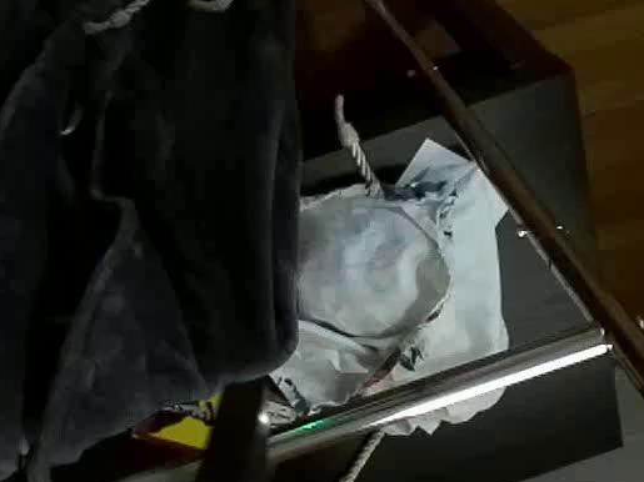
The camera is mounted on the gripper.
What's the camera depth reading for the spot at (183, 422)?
approx. 104.6cm
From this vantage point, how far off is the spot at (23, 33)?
approx. 108.2cm
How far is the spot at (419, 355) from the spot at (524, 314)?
approx. 13.3cm
